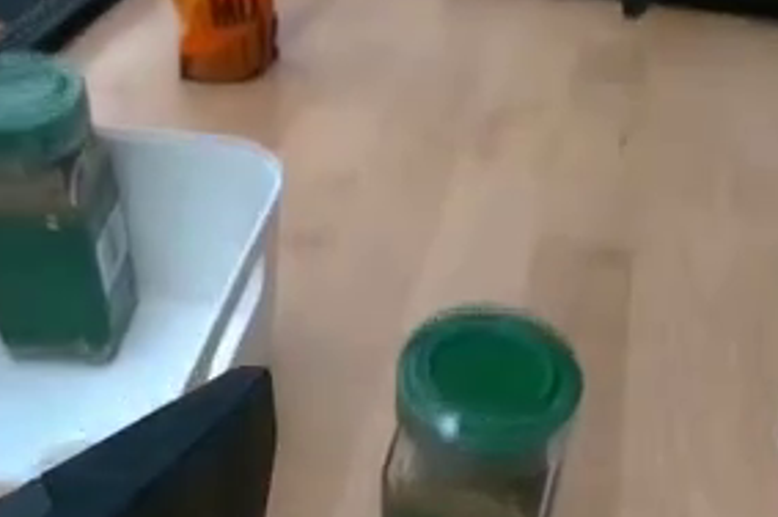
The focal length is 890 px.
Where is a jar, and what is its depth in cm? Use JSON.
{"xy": [479, 482], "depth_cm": 20.6}
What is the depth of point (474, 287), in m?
0.394
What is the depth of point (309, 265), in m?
0.398
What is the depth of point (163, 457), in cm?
7.8
